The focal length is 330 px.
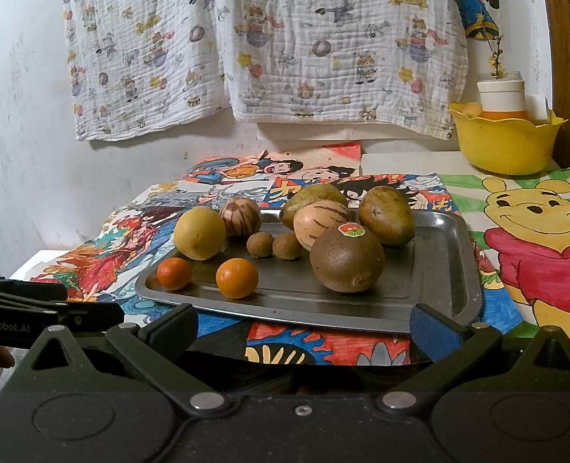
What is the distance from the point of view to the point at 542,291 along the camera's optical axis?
20.4cm

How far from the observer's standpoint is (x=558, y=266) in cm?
22.7

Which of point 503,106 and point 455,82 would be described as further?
point 455,82

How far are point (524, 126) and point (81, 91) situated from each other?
100.6 centimetres

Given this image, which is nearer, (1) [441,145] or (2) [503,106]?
(2) [503,106]

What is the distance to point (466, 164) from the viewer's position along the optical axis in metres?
0.512

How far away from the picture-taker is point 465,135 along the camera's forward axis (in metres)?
0.450

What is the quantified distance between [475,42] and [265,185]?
0.488m

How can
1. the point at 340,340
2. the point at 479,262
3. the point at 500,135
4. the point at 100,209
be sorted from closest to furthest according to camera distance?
the point at 340,340, the point at 479,262, the point at 500,135, the point at 100,209

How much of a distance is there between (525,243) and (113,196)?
3.203 feet

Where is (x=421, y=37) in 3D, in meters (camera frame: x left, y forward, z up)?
(-0.239, 0.475, 0.349)

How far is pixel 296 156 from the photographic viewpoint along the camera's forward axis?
66.9 cm

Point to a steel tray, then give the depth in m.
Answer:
(445, 259), 0.275 m

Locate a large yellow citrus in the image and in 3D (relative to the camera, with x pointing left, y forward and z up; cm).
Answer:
[200, 233], at (8.7, 32.8, -0.2)

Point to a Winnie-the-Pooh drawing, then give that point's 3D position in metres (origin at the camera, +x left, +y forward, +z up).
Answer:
(559, 250), at (-0.281, 0.250, -0.021)

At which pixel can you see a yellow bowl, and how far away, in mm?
[506, 143], 384 mm

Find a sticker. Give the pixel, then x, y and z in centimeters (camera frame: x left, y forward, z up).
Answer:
(351, 229), at (-5.1, 24.8, 0.1)

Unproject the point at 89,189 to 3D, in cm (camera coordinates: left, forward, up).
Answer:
(61.7, 89.6, 12.8)

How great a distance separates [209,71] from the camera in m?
0.615

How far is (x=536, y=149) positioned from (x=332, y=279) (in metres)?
0.390

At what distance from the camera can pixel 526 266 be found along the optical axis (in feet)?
0.774

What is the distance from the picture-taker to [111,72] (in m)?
0.677
